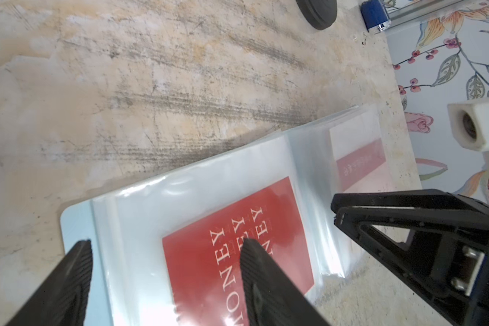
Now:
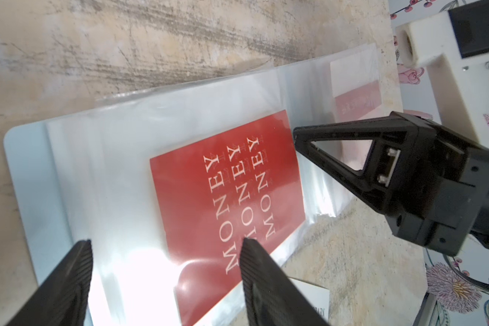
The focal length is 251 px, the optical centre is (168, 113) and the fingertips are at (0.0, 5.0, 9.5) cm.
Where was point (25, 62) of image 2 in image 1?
[76, 154]
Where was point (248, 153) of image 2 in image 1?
[252, 224]
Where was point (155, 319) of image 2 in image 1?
out of view
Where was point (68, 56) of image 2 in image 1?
[107, 144]
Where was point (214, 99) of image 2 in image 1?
[221, 173]
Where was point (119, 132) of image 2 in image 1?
[146, 207]
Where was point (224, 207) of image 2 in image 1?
[230, 278]
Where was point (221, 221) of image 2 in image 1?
[228, 292]
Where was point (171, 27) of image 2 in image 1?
[187, 110]
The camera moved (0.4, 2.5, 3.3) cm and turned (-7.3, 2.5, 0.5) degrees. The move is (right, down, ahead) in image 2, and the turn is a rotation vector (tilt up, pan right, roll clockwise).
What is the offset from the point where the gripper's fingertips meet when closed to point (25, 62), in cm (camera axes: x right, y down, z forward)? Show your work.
Same point in image 1: (76, 154)
Lens distortion: small, but non-square pixels can throw off triangulation
Depth ≈ 11.1 cm
Right of the camera ≈ -6.3 cm
Down from the camera ≈ -2.1 cm
From the fingertips = (right, down, depth) - fingertips = (-6.3, -2.1, 11.1) - (0.0, 5.0, 9.5) = (-6.3, -7.1, 1.6) cm
Between the fingers? no
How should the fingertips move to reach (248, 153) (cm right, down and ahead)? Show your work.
Same point in image 1: (252, 224)
Lens distortion: small, but non-square pixels can throw off triangulation
Depth ≈ 17.2 cm
Right of the camera ≈ 5.4 cm
Down from the camera ≈ 2.6 cm
From the fingertips = (right, down, depth) - fingertips = (5.4, 2.6, 17.2) - (0.0, 5.0, 9.5) = (5.4, -2.4, 7.7) cm
Between the fingers? no
